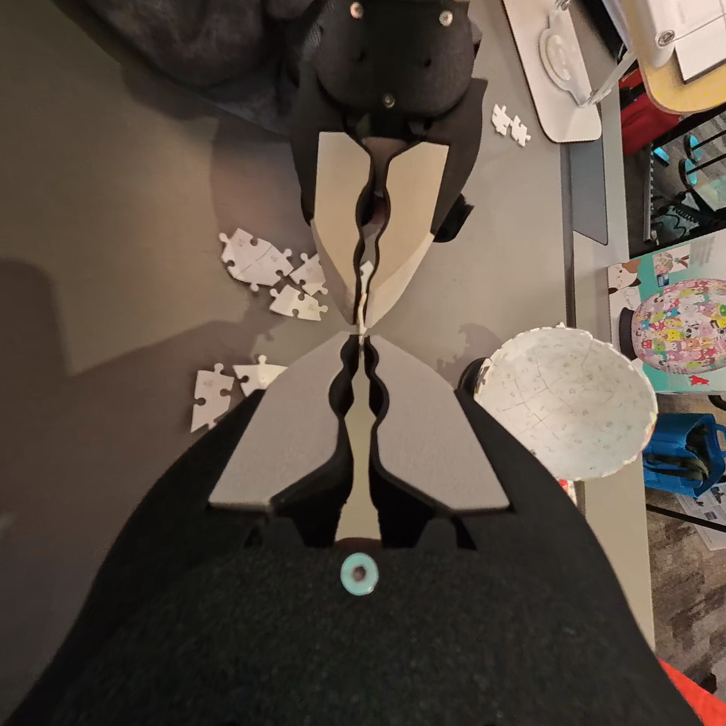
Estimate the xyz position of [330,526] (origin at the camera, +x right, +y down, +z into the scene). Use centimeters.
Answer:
(-2.5, 12.6, 23.5)

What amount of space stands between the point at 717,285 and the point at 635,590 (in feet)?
1.360

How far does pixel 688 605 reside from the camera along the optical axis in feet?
6.011

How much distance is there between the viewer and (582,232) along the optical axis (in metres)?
0.445

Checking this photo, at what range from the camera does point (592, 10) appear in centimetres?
51.4

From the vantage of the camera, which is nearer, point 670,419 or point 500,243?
point 500,243

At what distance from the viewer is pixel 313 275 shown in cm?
25.0

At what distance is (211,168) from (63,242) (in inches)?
4.20

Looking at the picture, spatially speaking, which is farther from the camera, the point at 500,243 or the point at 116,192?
the point at 500,243

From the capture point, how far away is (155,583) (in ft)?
0.167

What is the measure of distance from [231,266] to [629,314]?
0.525 m

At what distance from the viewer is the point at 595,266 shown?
17.85 inches

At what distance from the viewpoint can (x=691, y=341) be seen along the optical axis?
1.237ft

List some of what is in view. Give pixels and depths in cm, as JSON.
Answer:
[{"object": "half-built puzzle ball", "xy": [565, 416], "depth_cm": 31.2}, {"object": "puzzle box", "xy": [675, 318], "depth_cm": 39.2}]

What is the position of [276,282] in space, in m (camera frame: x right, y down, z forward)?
(-0.067, -0.062, 0.235)

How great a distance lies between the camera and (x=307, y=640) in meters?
0.042

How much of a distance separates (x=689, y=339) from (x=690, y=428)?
1.680 metres

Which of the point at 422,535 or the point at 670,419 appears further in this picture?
the point at 670,419
